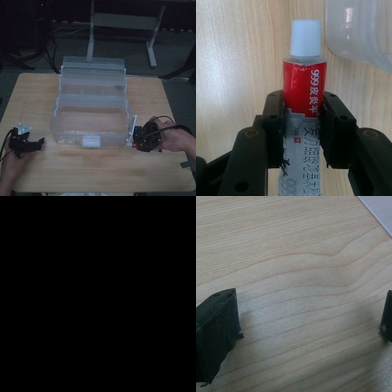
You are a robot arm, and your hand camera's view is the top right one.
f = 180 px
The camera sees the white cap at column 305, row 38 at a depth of 84mm.
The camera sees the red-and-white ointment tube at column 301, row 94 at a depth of 86mm.
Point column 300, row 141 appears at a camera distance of 92mm.
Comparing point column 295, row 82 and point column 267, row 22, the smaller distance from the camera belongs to point column 295, row 82.
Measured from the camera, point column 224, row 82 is 207mm away.
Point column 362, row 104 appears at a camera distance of 241mm.
